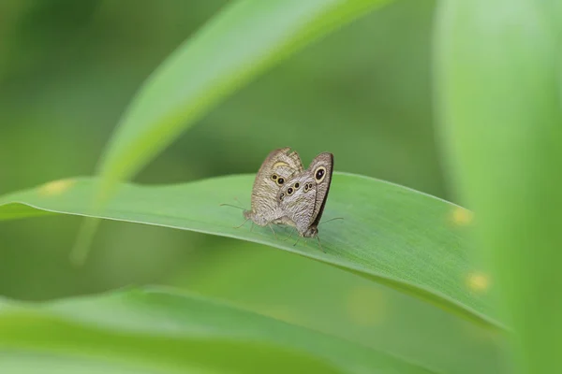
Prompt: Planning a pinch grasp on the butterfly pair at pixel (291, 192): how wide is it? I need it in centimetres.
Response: 2.4 centimetres.

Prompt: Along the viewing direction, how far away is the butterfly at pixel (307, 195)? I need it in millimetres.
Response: 249 millimetres.

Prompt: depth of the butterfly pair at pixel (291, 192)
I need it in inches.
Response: 10.3 inches.

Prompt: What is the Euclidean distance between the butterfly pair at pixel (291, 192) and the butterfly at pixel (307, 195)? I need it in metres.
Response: 0.014 metres.

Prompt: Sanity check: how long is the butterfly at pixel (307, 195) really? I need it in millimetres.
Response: 19 millimetres.

